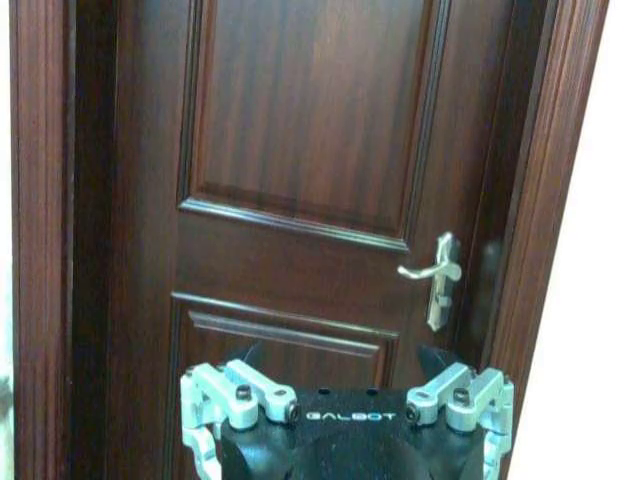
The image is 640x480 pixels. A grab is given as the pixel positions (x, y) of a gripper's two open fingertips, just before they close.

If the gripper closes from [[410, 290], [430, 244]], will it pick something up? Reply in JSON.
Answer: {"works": true}

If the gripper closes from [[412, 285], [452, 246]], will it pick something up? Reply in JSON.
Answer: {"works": true}

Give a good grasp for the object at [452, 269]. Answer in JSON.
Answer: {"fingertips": [[421, 280], [427, 251]]}

